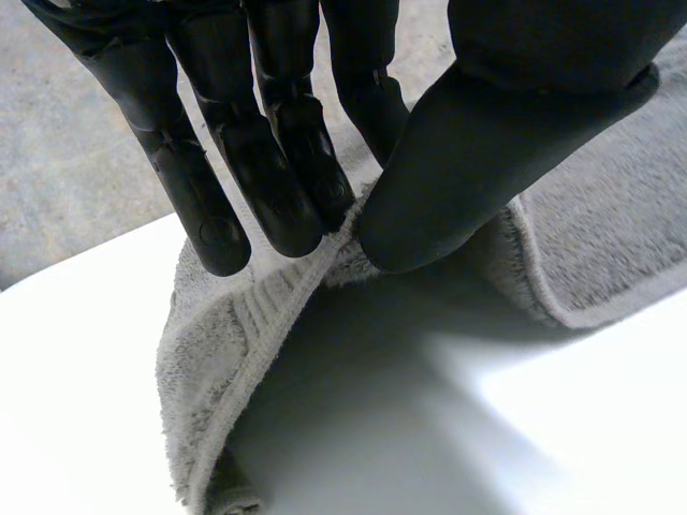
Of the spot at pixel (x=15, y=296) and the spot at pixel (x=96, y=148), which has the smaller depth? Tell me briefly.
The closer one is the spot at pixel (x=15, y=296).

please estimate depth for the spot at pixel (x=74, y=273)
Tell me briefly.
Close to 522 mm.

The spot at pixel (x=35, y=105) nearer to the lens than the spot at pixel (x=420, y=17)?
Yes

